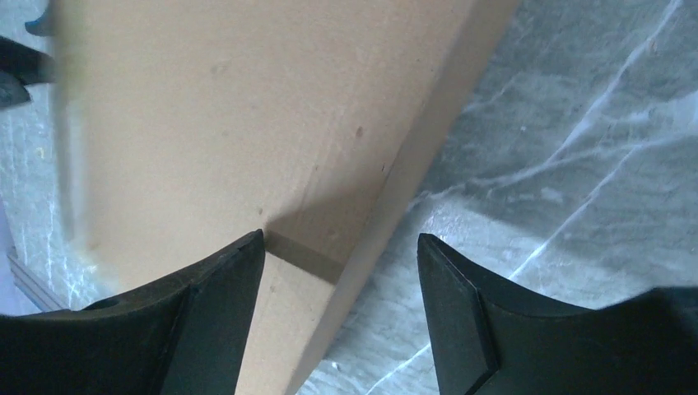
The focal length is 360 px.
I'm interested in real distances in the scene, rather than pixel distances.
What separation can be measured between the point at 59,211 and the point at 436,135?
492 mm

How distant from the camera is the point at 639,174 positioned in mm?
131

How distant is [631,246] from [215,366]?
0.155m

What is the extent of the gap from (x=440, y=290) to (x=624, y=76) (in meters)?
0.101

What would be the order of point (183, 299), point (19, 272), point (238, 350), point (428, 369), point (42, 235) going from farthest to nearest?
point (19, 272) > point (42, 235) > point (428, 369) > point (238, 350) > point (183, 299)

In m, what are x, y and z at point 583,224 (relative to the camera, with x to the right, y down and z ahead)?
(0.094, 0.012, 0.145)

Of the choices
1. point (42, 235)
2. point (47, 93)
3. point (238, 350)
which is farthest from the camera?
point (42, 235)

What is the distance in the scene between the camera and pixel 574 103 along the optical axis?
0.136 m

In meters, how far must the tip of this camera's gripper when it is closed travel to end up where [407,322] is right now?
0.086

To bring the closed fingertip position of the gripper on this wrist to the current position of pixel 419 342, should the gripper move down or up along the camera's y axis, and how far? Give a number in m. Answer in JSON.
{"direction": "down", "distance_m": 0.066}

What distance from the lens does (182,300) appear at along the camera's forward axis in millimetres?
81

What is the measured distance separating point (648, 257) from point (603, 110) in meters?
0.059

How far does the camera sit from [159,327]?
0.070 metres

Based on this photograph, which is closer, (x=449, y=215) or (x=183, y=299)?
(x=183, y=299)

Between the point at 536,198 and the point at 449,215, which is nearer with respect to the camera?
the point at 536,198

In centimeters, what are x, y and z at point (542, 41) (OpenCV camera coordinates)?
(7.2, -5.9, 13.5)

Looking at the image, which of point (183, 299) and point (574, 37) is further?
point (574, 37)

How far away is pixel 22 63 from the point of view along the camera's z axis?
21.2 centimetres

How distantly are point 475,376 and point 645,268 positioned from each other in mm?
106

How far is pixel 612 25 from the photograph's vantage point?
0.124 metres

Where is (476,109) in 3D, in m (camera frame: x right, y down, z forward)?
(0.052, -0.038, 0.155)

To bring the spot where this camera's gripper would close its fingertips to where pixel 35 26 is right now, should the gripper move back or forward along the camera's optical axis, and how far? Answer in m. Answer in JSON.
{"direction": "forward", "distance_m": 0.156}

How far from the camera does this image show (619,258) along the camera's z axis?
14.2cm

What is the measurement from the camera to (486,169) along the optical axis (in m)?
0.159

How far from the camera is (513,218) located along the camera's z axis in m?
0.159

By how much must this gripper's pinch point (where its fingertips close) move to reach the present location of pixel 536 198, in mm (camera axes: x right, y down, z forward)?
(83, -17, 3)

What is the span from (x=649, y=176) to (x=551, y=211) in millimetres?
35
